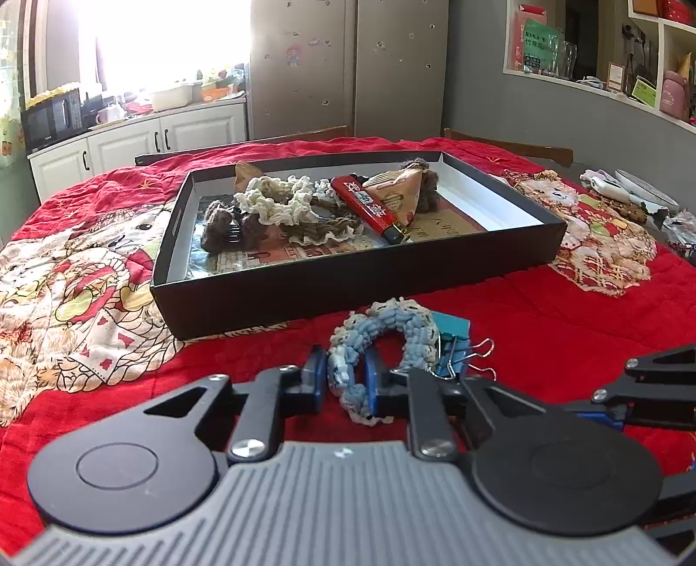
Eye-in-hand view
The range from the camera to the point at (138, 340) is 0.17 meters.
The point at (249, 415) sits 0.07 meters from the camera.
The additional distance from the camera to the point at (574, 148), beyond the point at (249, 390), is 0.76 meters.
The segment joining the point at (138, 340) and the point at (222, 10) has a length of 2.16 meters.
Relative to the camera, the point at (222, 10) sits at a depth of 1.38 meters.
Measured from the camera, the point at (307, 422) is 0.14 meters away.
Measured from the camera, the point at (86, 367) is 0.14 meters away.
